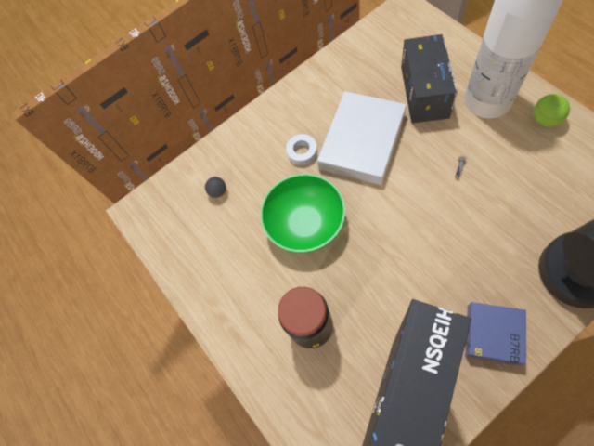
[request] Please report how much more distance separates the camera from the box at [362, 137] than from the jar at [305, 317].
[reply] Approximately 8.2 inches.
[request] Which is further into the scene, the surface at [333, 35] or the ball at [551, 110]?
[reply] The surface at [333, 35].
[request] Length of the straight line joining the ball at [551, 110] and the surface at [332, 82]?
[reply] Approximately 15.9 inches.
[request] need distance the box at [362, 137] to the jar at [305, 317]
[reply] Approximately 14.5 inches.
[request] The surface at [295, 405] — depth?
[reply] Approximately 27.2 inches.
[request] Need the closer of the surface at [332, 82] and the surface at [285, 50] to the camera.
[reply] The surface at [332, 82].
